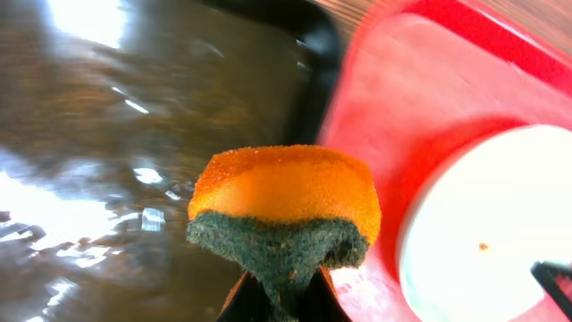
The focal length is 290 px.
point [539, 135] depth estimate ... 22.2 cm
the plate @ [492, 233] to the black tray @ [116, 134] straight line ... 29.4 cm
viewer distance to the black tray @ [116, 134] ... 15.9 cm
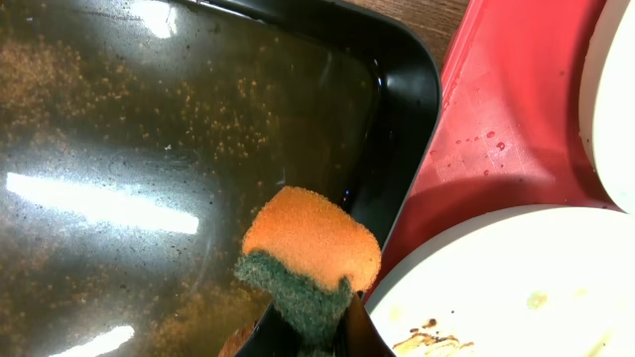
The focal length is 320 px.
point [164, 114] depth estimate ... 12.6 cm
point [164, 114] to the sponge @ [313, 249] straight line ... 8.9 cm
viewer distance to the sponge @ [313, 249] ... 7.4 cm
